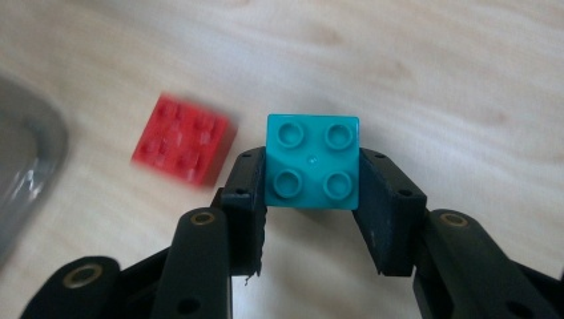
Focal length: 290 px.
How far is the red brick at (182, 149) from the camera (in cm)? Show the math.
Real size ≈ 3.1 cm
Edges: (171, 176), (201, 105)
Apparent size = √((201 - 171)² + (176 - 105)²) = 77 px
Distance from the camera = focal length · real size / apparent size = 290 · 3.1 / 77 = 11.7 cm
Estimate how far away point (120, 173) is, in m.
0.136
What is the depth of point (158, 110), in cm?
11.8
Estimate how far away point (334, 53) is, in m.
0.140
